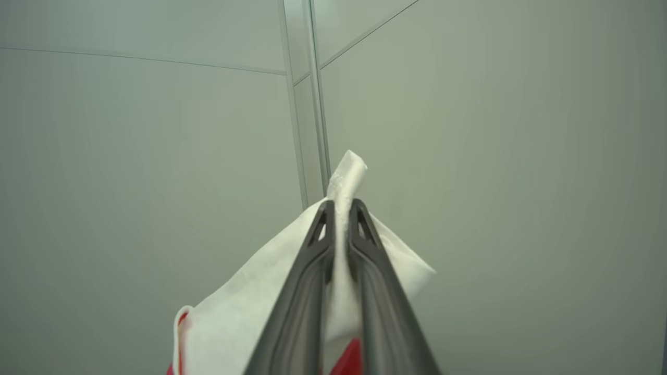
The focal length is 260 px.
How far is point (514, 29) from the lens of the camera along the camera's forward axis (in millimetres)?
405

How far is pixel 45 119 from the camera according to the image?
1.753 feet

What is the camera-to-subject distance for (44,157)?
1.754 ft

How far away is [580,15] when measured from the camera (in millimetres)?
339

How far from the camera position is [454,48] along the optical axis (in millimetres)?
479

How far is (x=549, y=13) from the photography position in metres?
0.366

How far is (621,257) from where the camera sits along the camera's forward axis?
0.341m

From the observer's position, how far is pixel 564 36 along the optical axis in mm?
357
